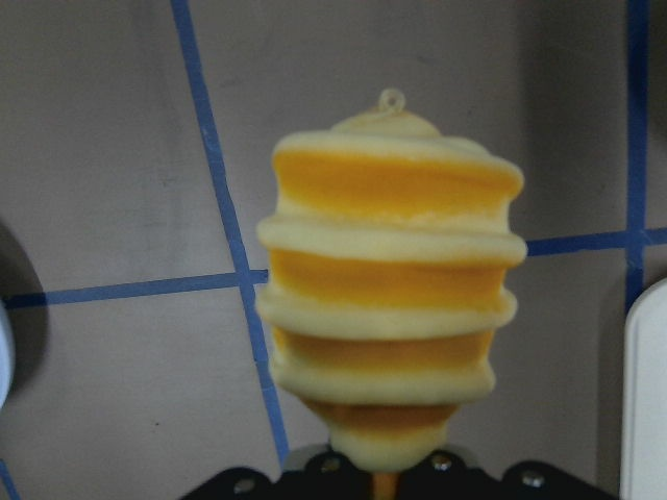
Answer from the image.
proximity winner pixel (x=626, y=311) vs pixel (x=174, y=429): Pixel (x=626, y=311).
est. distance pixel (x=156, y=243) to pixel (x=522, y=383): 10.1 inches.
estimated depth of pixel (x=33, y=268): 13.2 inches.
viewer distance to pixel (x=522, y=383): 12.6 inches.
